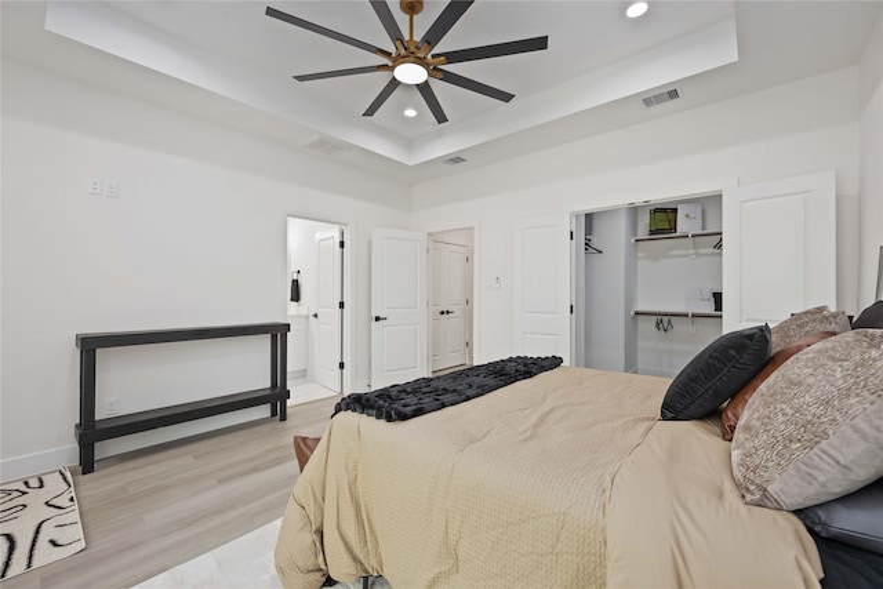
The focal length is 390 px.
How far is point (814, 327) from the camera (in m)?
1.794
